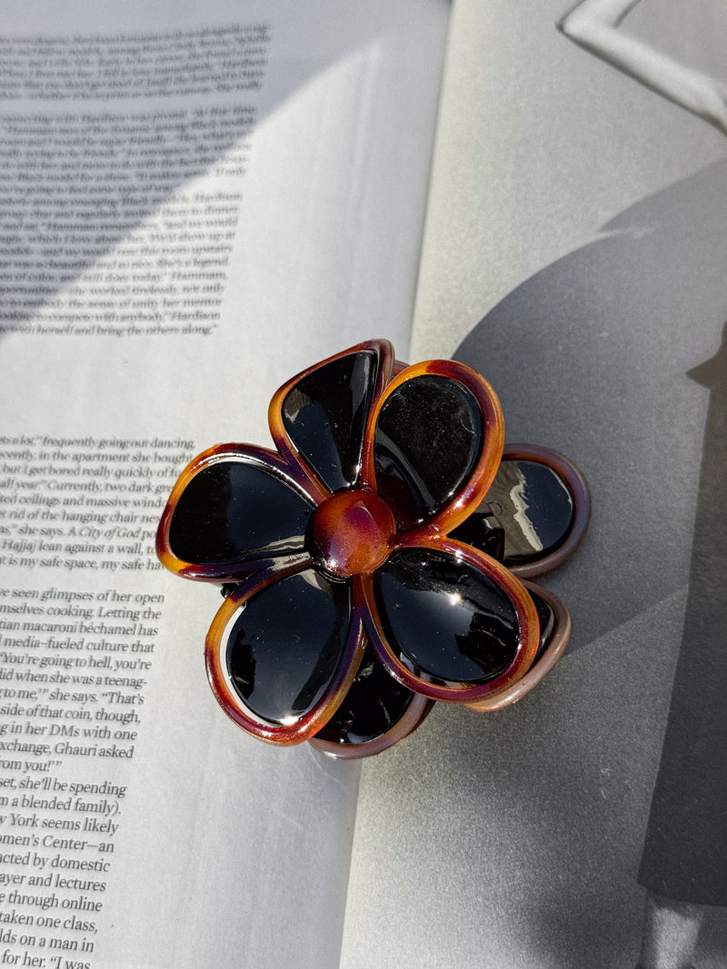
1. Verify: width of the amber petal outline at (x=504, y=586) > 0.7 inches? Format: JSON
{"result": true}
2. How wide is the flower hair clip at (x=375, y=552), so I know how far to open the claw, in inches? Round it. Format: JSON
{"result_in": 3}
